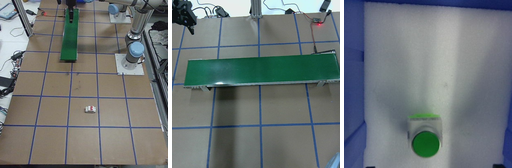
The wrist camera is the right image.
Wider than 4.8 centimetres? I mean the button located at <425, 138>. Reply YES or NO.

NO

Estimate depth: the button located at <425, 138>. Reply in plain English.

18.4 centimetres.

